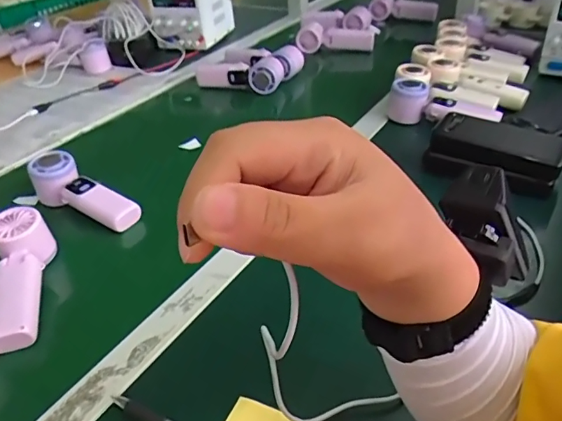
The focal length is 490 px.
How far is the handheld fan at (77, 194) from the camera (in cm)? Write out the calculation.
Edge pixels: (32, 159), (126, 230)
Actual span ≈ 15.2 cm
Span in pixels = √((126 - 32)² + (230 - 159)²) = 118 px
Distance from the camera = focal length · actual span / span in pixels = 490 · 15.2 / 118 = 63.1 cm
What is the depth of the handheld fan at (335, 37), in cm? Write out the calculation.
Edge pixels: (295, 37), (374, 37)
Actual span ≈ 18.5 cm
Span in pixels = 374 - 295 = 79 px
Distance from the camera = focal length · actual span / span in pixels = 490 · 18.5 / 79 = 114.7 cm
